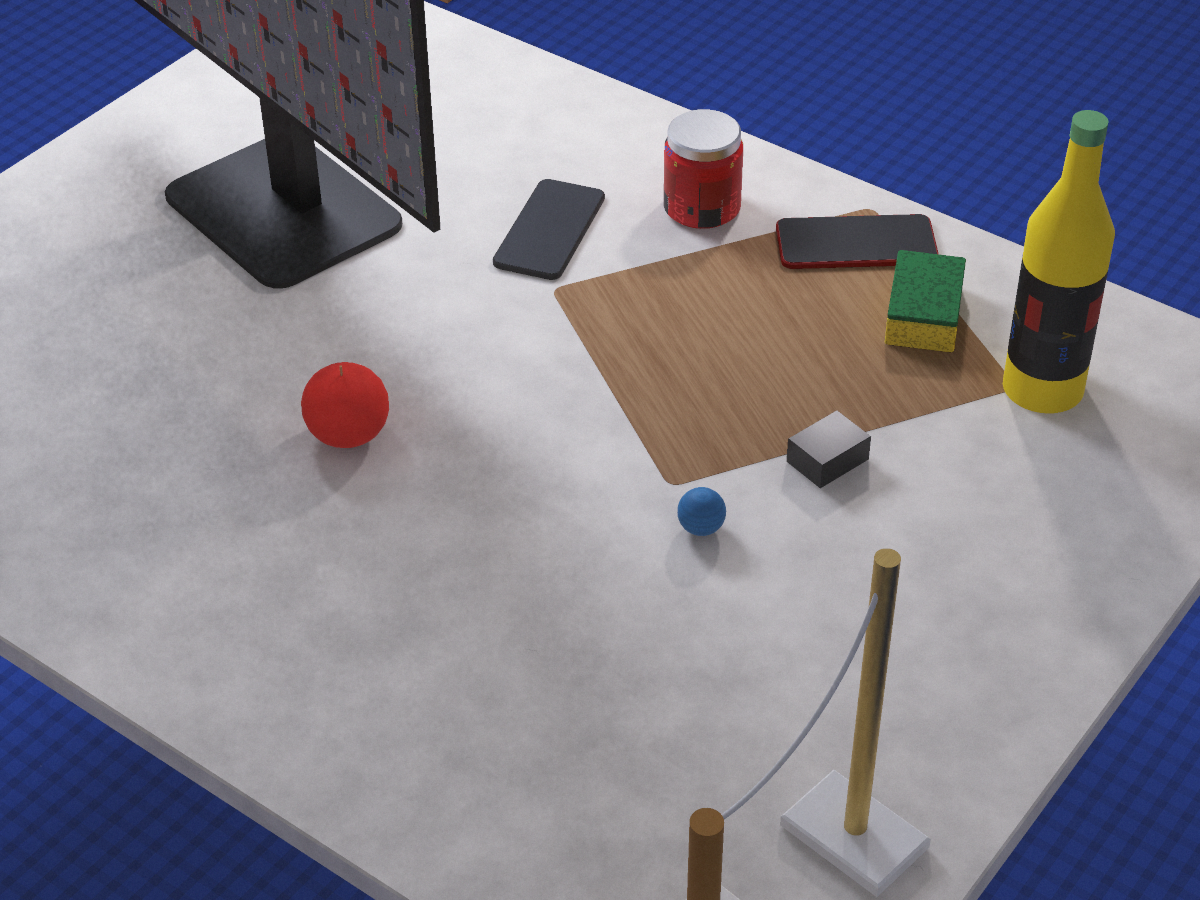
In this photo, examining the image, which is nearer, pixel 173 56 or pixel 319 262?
pixel 319 262

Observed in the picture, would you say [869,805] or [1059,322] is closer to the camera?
[869,805]

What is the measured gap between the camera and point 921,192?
3.414 meters

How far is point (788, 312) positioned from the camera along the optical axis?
2.130m

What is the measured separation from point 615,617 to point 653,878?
267 millimetres

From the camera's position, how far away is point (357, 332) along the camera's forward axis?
6.936ft

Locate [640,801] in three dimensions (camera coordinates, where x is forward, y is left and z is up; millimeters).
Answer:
(1701, -32, -274)

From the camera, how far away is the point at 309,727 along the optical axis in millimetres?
1758

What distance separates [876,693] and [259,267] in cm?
89.8

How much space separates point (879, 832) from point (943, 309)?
1.975 feet

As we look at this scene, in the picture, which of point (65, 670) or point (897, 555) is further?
point (65, 670)

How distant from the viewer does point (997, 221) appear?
3359 mm

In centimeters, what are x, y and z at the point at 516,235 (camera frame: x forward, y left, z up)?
(221.0, 8.5, 21.7)

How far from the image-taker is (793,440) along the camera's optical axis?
195.5cm

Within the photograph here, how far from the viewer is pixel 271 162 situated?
2237 mm

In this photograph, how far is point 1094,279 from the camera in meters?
1.919

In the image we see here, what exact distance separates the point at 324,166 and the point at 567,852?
91.2 cm
